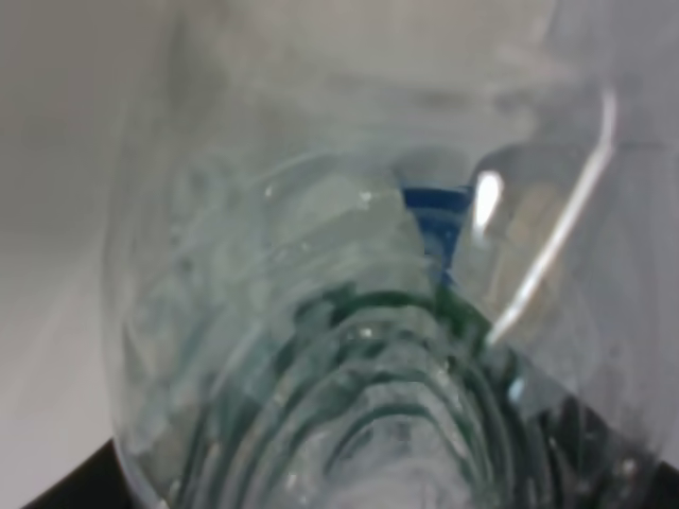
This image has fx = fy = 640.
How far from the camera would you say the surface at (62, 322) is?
0.210m.
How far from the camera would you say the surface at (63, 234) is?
0.206m.
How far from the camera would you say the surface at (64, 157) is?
0.203m.
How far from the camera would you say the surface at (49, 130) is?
0.197m.
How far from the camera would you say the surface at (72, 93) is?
0.201m.
